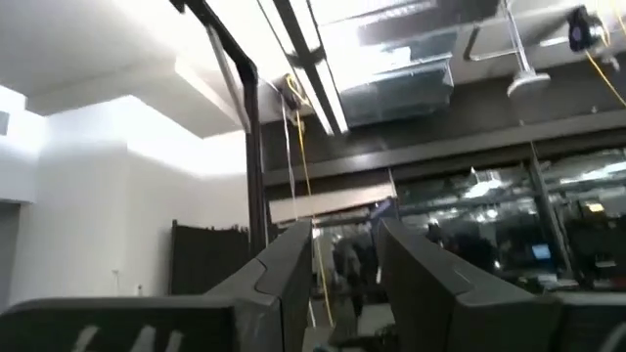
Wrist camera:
Q1. Farther one, the surface at (467,220) or the surface at (308,14)?
A1. surface at (467,220)

Q2. I need to know which of the surface at (285,285) and the surface at (372,136) is farther from the camera.
A2. surface at (372,136)

Q3. I'd like the distance from the camera to the surface at (547,95). (in feet) A rough figure will do.
A3. 12

Q4. Measure the straight-line distance from the surface at (571,179) to the surface at (285,285). (in feet) A rough figure will do.
A4. 14

Q5. Tell me the distance from the viewpoint to the surface at (571,179). (in feet) A rough figure will do.
A5. 11

Q6. If I'm looking through this camera, how far away is the surface at (433,39) in feet? A rough figure will do.
A6. 8

Q7. Give the 3D distance separating the surface at (433,39) and the surface at (308,14). (in feet) A rough figure will do.
A7. 4

